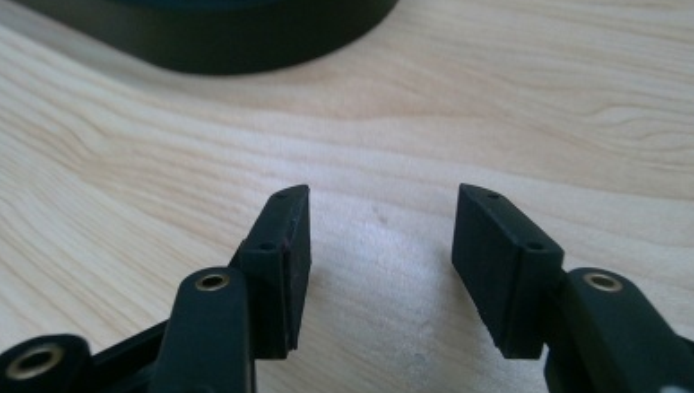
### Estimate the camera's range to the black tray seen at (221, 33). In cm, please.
14.1

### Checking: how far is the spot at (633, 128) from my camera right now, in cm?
13.4

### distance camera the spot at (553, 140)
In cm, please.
13.3

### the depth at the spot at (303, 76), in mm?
158

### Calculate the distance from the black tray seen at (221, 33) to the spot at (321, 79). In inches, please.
1.6

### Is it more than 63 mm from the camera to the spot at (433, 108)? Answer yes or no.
yes

